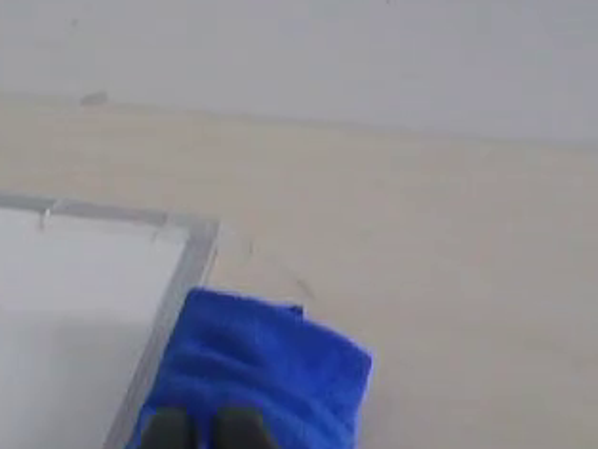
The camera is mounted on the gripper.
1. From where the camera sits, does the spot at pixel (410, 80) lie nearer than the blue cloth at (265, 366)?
nope
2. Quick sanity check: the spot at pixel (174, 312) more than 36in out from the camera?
nope
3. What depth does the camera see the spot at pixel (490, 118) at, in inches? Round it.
Roughly 27in from the viewpoint.
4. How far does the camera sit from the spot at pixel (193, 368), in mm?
Close to 387mm.
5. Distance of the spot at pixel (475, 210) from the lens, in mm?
592mm from the camera.
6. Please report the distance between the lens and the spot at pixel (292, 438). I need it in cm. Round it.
Maybe 35cm.
